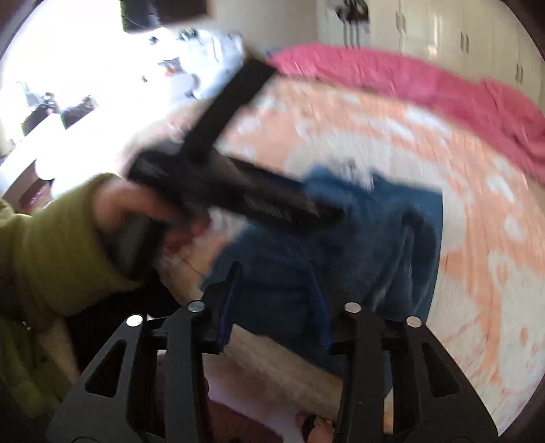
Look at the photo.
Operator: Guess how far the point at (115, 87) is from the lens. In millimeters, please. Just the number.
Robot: 937
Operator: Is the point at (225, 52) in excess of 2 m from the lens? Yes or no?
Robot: No.
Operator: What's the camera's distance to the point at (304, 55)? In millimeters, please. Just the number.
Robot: 762
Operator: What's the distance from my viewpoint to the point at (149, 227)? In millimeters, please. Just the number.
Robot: 151
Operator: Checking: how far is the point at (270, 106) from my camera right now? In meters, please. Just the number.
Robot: 0.539
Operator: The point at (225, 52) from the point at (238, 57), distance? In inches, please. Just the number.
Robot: 5.7
